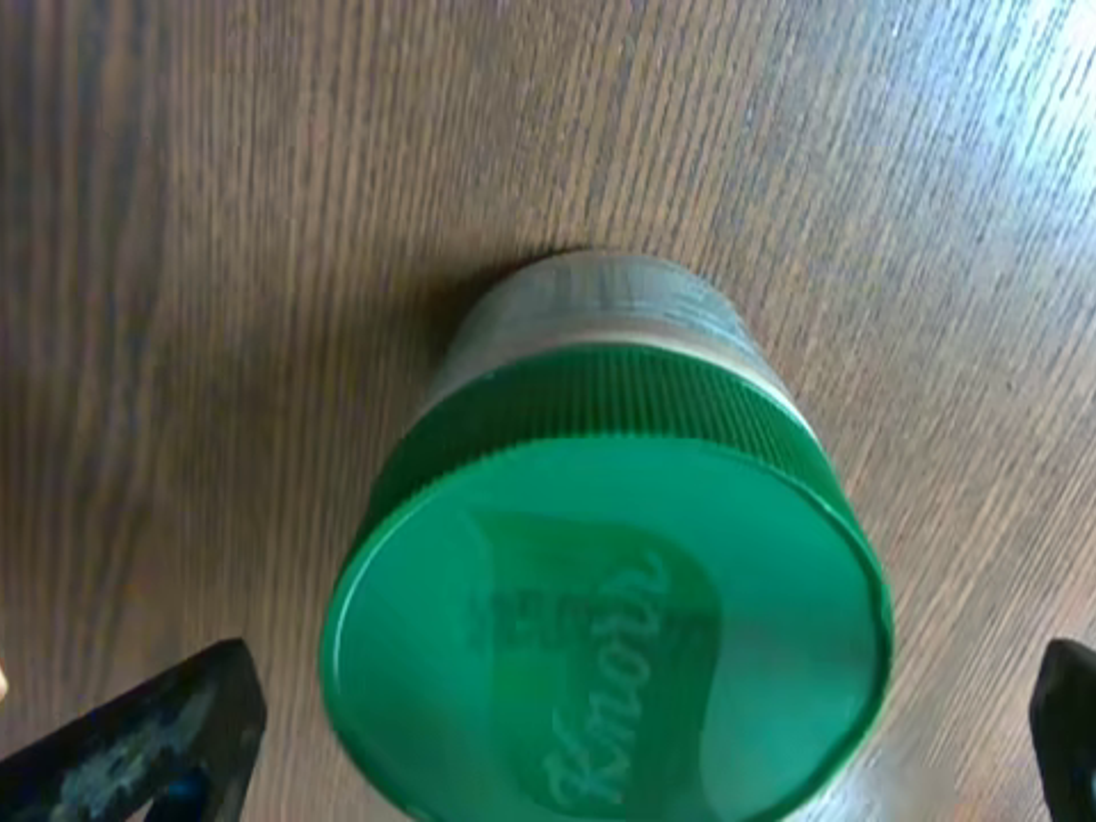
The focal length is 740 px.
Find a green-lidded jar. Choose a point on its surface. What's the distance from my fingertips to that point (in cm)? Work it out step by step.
Where the fingertips would meet: pixel (653, 680), depth ≈ 9.5 cm
Green-lidded jar: pixel (608, 626), depth ≈ 8.2 cm
Forward = object depth − fingertip depth = 8.2 − 9.5 = -1.3 cm
Right of the fingertips ≈ -0.5 cm
Down from the fingertips ≈ -1.1 cm
Straight-line distance = √(forward² + right² + down²) = √((-1.3)² + (-0.5)² + (-1.1)²) = 1.8 cm
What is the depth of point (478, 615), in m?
0.08
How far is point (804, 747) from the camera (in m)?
0.09
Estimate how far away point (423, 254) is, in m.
0.14
